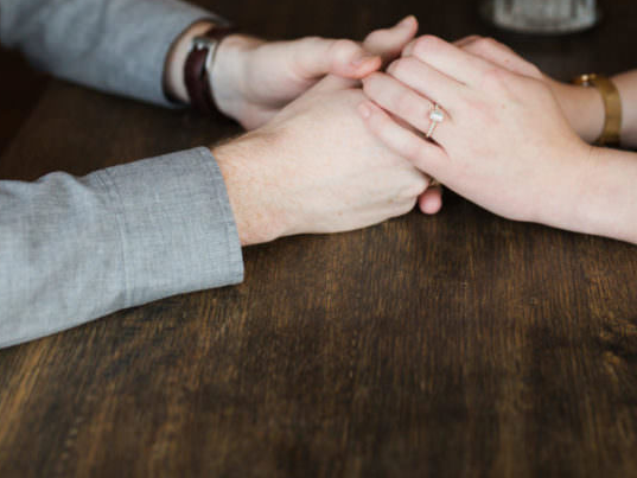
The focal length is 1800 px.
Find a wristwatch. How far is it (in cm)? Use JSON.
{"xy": [204, 68], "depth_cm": 116.5}
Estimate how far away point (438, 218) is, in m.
1.04
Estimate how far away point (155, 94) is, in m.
1.18
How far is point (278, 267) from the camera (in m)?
0.99
